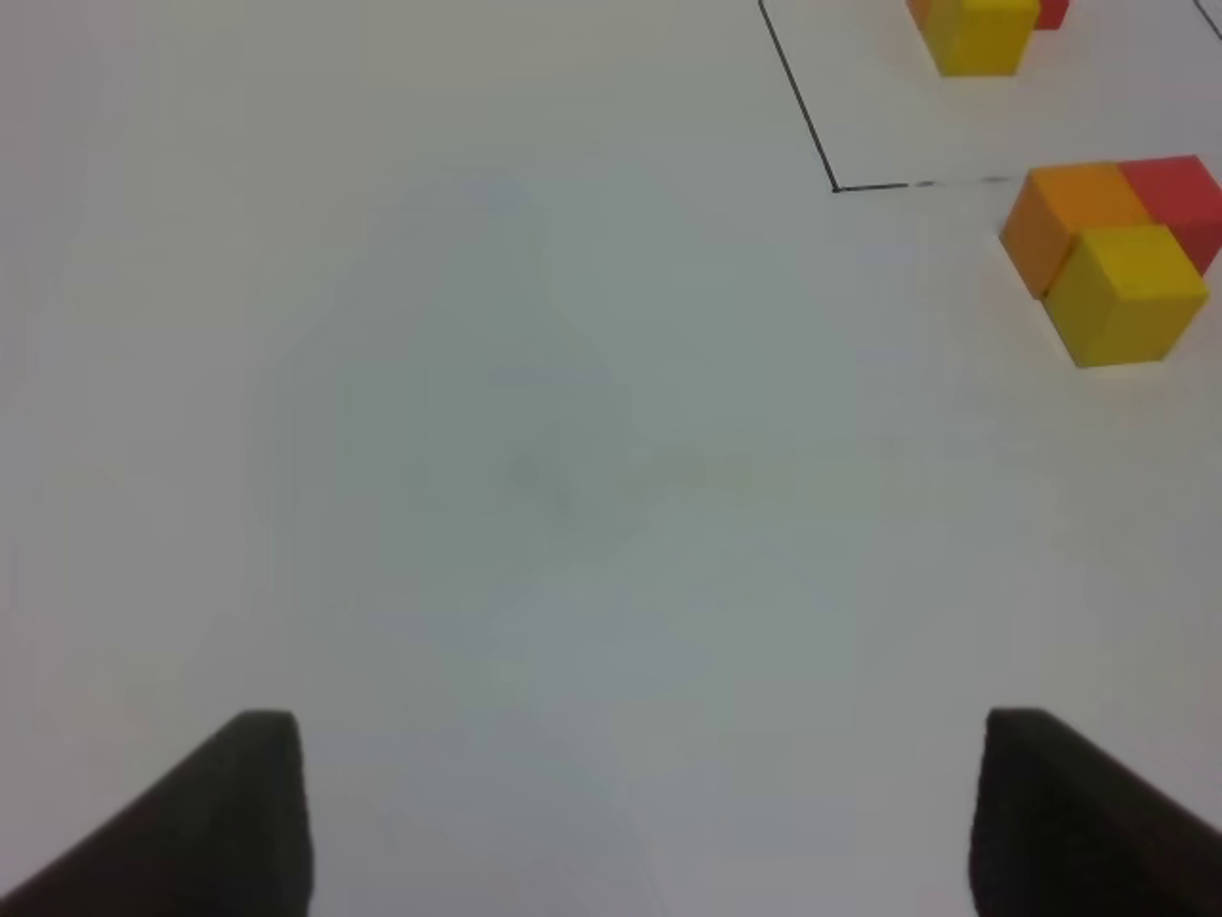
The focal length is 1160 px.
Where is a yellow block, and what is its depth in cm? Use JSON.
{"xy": [974, 37], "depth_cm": 58.4}
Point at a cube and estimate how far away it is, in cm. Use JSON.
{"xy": [1127, 295], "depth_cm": 45.4}
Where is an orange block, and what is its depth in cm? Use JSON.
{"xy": [1066, 199], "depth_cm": 48.8}
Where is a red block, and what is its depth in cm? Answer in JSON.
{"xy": [1177, 190], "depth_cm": 48.9}
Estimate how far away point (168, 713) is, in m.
0.376
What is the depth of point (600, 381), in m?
0.468
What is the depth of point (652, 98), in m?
0.579
